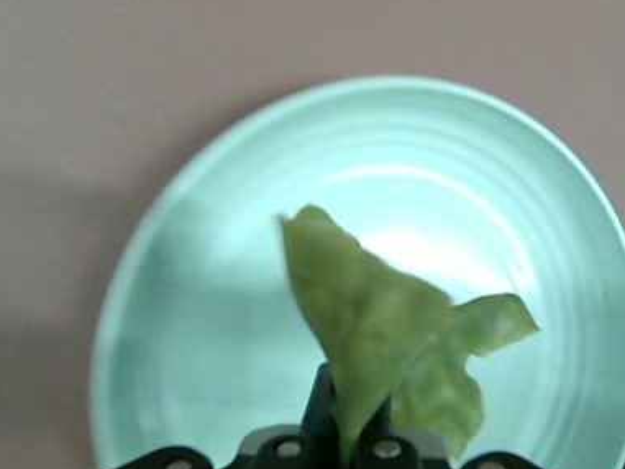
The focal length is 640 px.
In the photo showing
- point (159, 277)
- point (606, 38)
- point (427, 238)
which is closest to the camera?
point (159, 277)

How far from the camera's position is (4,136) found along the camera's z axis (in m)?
0.223

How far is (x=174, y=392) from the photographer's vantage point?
0.733 feet

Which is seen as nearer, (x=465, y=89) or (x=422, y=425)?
(x=422, y=425)

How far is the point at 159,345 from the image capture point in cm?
22.1

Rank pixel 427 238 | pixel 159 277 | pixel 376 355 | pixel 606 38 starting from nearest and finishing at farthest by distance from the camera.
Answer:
pixel 376 355
pixel 159 277
pixel 427 238
pixel 606 38

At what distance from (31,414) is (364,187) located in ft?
0.448

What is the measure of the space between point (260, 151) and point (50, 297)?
0.086m

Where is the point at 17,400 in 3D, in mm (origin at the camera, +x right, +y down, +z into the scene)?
(-97, 54, 229)

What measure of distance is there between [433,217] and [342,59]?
7.1cm

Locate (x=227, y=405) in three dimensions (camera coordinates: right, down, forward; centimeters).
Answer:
(-2.8, 5.9, 23.0)

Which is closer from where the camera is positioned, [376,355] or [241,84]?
[376,355]

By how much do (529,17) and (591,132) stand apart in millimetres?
58

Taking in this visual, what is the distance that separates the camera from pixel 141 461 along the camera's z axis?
0.125 m

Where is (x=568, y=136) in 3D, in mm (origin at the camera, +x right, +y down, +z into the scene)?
(113, -43, 266)

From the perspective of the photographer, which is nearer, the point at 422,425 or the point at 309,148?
the point at 422,425

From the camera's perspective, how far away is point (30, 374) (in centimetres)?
22.9

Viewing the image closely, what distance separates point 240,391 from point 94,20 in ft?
0.455

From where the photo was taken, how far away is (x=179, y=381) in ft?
0.737

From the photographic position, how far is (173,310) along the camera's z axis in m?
0.222

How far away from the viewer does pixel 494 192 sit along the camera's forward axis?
0.247 metres

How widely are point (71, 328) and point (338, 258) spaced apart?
0.123 meters

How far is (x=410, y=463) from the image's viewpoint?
11.7cm
